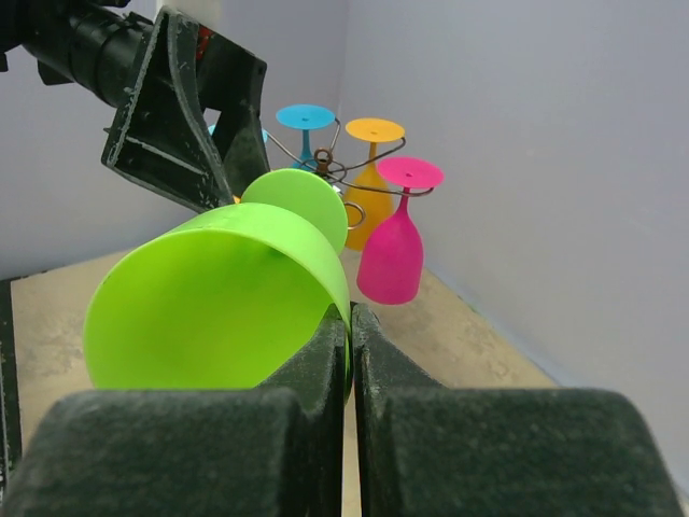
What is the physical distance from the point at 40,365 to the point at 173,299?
62.9 cm

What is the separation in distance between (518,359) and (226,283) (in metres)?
0.653

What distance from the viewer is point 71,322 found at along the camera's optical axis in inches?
27.19

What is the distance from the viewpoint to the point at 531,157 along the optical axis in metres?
0.631

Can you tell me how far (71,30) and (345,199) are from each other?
0.360 metres

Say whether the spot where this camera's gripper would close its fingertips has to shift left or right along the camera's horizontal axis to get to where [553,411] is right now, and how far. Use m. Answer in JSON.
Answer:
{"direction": "right", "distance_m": 0.017}

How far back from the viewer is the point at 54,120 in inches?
26.88

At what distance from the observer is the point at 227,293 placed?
17.6 cm

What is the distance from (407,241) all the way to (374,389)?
17.38 inches

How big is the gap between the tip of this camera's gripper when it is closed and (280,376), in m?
0.066

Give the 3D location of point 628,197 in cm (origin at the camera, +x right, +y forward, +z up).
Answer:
(35.4, 53.5, 8.5)

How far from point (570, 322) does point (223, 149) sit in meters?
0.578

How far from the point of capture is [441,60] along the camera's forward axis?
716 mm

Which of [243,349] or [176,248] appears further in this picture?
[243,349]

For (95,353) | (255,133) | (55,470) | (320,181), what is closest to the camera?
(55,470)

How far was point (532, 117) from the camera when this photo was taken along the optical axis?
61.2 centimetres

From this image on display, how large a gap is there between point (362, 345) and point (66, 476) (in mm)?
76

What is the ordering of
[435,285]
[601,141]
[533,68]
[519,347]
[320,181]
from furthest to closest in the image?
1. [435,285]
2. [519,347]
3. [533,68]
4. [601,141]
5. [320,181]

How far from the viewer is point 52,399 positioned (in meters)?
0.586

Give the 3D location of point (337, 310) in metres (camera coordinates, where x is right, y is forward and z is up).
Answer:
(-0.004, 0.132, -0.014)

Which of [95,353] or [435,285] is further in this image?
[435,285]

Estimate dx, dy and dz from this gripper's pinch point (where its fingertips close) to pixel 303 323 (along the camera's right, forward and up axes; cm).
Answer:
(-1.9, 2.9, -0.9)

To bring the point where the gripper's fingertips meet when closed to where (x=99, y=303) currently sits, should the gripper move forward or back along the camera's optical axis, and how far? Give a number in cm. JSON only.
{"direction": "back", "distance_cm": 2.1}

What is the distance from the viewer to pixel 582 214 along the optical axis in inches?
23.23

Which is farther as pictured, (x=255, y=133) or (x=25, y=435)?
(x=25, y=435)

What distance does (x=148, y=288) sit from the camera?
0.147m

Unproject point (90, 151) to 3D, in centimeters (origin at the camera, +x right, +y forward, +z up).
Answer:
(-46.2, 74.1, 20.0)
